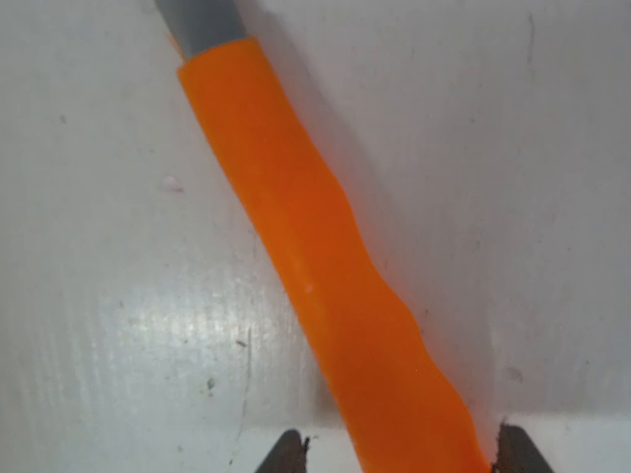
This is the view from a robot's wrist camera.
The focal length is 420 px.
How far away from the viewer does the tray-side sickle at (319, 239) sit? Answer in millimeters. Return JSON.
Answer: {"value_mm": 83}
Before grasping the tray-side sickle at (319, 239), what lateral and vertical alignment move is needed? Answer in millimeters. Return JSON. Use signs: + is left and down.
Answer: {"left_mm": 12, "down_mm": -46}
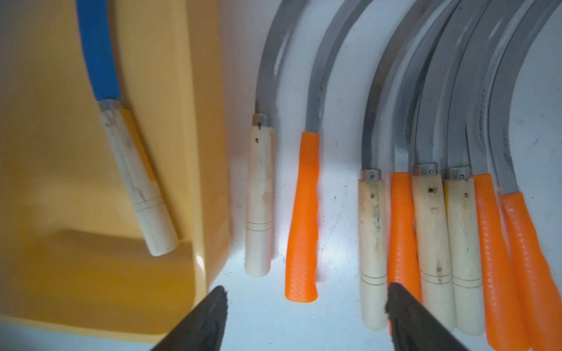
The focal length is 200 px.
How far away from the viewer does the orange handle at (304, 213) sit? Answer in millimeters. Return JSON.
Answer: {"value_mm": 170}
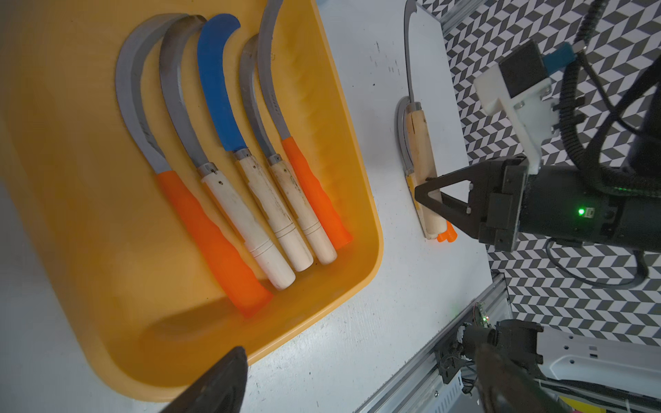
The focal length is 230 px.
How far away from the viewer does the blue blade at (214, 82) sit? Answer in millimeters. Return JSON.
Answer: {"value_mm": 238}
